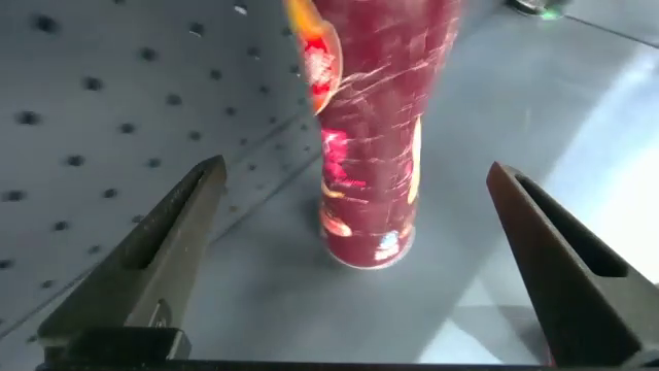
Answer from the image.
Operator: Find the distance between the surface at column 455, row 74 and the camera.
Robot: around 14.3 inches
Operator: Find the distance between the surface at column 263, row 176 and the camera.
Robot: around 9.6 inches
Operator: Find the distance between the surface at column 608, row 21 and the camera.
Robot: around 16.4 inches
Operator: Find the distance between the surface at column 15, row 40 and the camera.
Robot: around 4.3 inches
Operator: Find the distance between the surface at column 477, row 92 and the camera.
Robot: around 13.6 inches
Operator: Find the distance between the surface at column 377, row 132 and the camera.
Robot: around 5.9 inches
